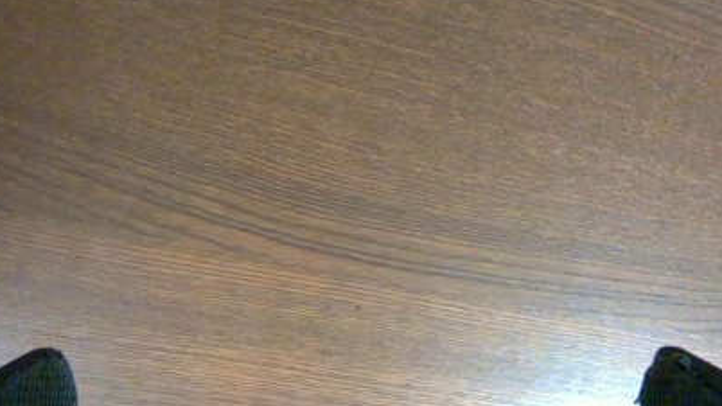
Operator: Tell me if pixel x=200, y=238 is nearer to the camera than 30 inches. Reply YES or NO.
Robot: YES
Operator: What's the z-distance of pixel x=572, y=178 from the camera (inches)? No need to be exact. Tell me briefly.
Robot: It's 13 inches away.
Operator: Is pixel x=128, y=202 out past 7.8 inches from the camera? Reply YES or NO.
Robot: YES
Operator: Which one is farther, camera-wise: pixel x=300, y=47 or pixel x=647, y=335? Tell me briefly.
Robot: Pixel x=647, y=335, it's more distant.
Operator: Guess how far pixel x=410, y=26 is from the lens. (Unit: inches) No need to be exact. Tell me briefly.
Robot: Maybe 12 inches.
